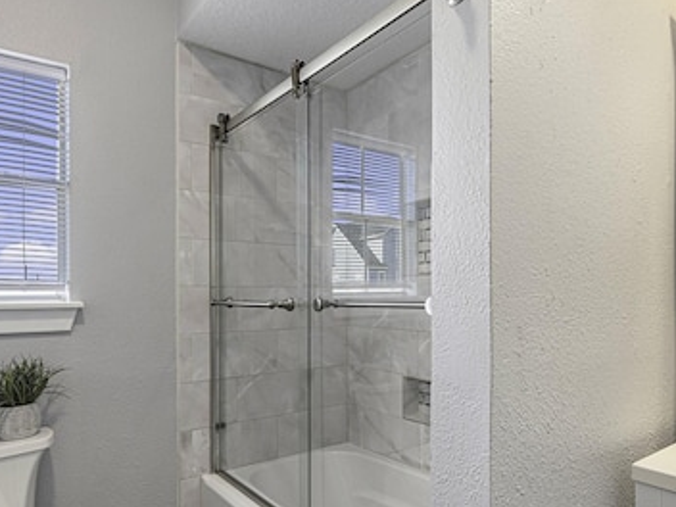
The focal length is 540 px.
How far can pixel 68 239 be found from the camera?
2.06 meters

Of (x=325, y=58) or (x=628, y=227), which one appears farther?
(x=325, y=58)

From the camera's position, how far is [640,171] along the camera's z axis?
1.24m

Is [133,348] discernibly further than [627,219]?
Yes

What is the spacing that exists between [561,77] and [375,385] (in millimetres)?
1532

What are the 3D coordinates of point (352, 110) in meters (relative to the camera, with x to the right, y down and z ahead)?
(0.06, -0.50, 1.94)

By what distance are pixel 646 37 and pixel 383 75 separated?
788 millimetres

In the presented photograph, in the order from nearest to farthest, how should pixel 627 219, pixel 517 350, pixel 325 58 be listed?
1. pixel 517 350
2. pixel 627 219
3. pixel 325 58

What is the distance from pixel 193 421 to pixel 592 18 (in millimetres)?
2028

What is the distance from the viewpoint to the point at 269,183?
2.23 meters

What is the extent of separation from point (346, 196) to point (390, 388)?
2.74ft

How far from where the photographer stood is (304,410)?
2.10 metres

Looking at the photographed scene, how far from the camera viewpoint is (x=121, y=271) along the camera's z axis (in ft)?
7.09

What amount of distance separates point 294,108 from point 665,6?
1210 millimetres

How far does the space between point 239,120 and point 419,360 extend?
124 centimetres

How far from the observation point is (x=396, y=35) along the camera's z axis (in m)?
1.57

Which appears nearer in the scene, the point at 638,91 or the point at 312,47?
the point at 638,91

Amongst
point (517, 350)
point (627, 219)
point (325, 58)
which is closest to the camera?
point (517, 350)

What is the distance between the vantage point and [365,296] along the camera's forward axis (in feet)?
6.47

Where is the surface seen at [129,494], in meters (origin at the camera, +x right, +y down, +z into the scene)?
(-0.81, 0.95, 2.15)

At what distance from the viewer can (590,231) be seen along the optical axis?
1.10 m

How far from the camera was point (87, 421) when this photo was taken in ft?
6.78

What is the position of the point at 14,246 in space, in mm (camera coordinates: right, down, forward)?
(-1130, -19, 1989)
